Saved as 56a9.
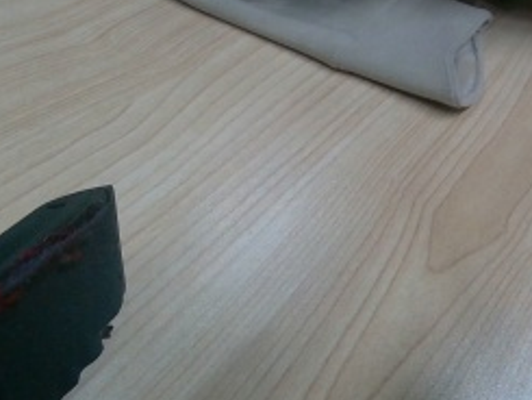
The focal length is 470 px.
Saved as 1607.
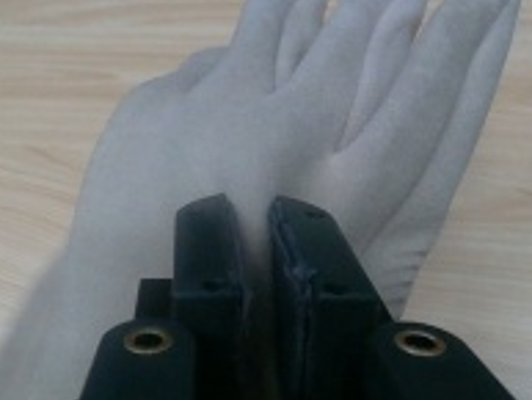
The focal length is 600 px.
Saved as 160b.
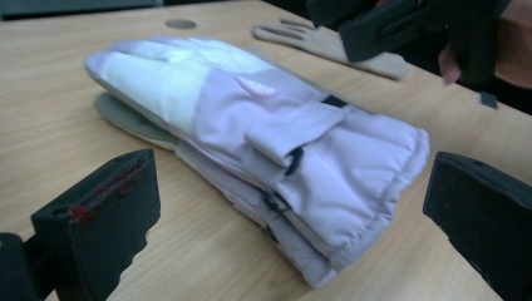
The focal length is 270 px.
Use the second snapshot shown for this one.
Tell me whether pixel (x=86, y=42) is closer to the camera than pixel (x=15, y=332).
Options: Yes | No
No

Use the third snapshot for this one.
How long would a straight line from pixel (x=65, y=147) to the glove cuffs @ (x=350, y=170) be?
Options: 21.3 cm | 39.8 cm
21.3 cm

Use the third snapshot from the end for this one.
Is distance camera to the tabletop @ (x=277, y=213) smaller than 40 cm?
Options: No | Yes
Yes

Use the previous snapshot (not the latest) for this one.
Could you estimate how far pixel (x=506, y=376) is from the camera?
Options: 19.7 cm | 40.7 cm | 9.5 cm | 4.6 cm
19.7 cm

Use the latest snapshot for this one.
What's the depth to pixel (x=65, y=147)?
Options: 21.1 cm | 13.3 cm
21.1 cm

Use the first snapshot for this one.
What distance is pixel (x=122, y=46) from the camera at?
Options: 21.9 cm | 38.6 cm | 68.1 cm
21.9 cm

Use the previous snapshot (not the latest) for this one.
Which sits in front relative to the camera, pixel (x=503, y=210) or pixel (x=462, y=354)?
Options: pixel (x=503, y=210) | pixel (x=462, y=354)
pixel (x=462, y=354)

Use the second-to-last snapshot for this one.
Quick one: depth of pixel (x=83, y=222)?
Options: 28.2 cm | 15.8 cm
15.8 cm

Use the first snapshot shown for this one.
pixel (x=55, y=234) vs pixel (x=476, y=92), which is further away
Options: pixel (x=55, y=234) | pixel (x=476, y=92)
pixel (x=476, y=92)

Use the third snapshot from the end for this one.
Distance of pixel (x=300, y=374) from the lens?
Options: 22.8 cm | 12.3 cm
12.3 cm

